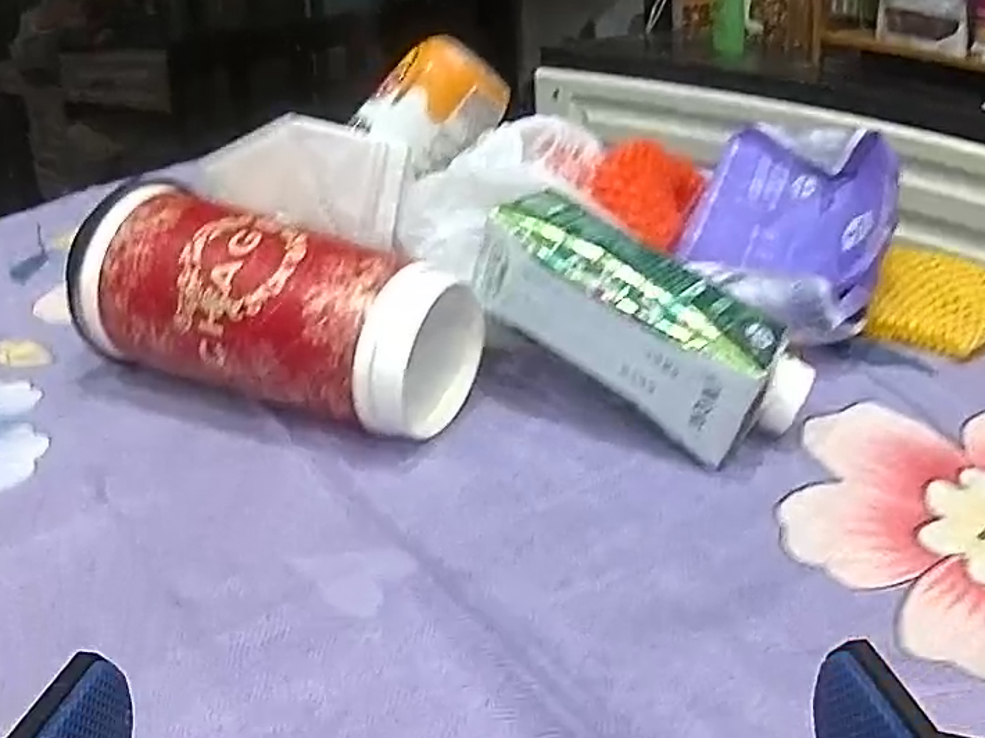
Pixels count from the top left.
If the robot picked up the orange-topped bottle, would it need to carry it left or right to reach the green carton near (631, 329)?

right

To get to the purple pouch, must the orange-topped bottle move right or left in the picture?

right

To place the red canister at the orange-topped bottle, which direction across the image would it travel, left or right?

right

In image coordinates, must the orange-topped bottle move up or down to reach the green carton near (631, 329)?

down

In the displayed image, does the orange-topped bottle lie down or up relative to the purple pouch?

up

